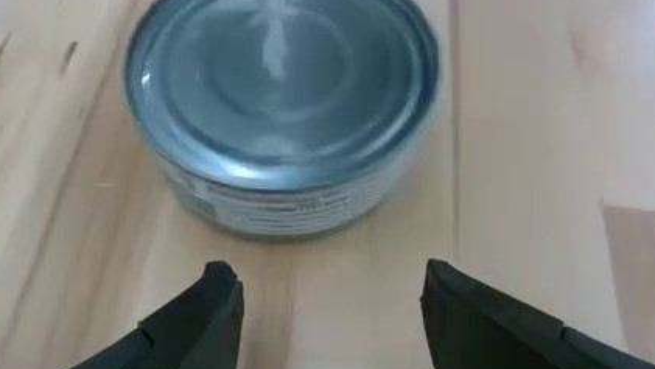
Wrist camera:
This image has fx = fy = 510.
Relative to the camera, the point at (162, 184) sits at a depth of 6.0 in.
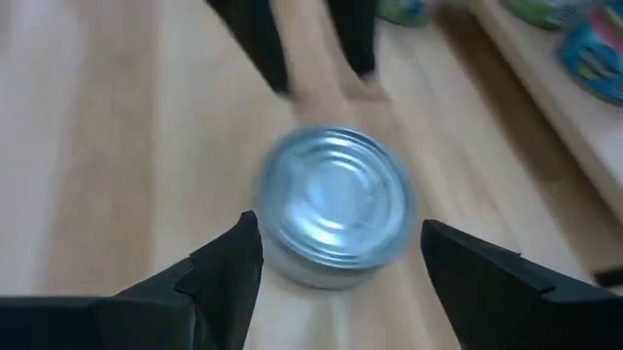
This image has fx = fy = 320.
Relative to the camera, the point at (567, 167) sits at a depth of 10.1 in.
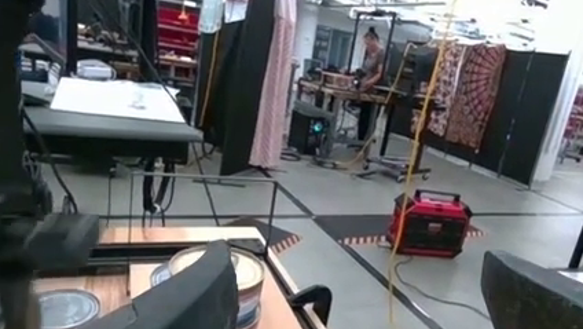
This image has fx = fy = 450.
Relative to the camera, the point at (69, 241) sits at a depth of 13.7 in.
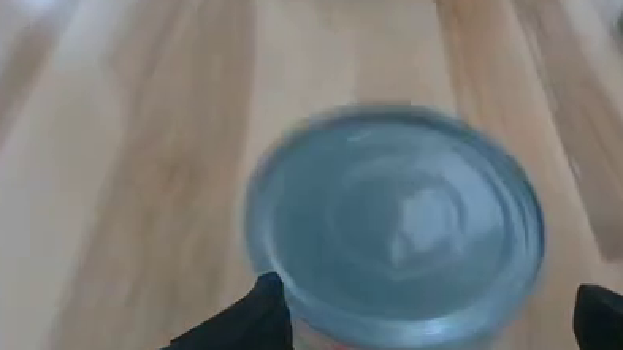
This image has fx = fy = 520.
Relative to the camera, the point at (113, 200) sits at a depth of 7.6 in.
